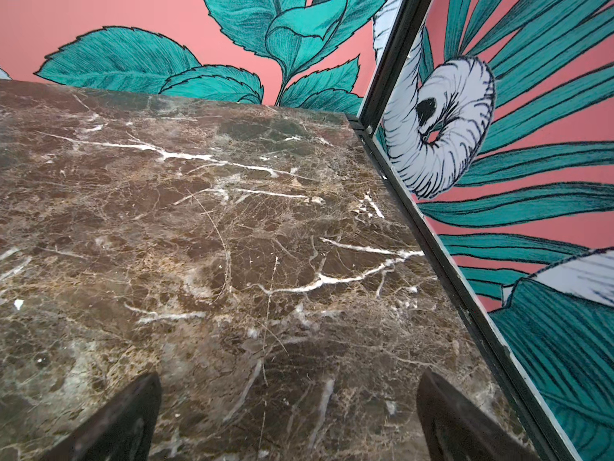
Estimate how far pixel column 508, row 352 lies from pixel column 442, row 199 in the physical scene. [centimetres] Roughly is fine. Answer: The distance is about 19 cm.
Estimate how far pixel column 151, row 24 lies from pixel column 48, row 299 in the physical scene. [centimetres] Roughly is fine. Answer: The distance is about 37 cm.
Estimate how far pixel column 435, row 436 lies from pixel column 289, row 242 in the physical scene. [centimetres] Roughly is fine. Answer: The distance is about 19 cm.
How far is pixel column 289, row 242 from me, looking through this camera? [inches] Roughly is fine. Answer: Around 10 in.
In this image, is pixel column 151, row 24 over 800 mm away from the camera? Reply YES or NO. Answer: NO
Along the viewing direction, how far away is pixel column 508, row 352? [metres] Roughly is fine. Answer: About 0.29 m.
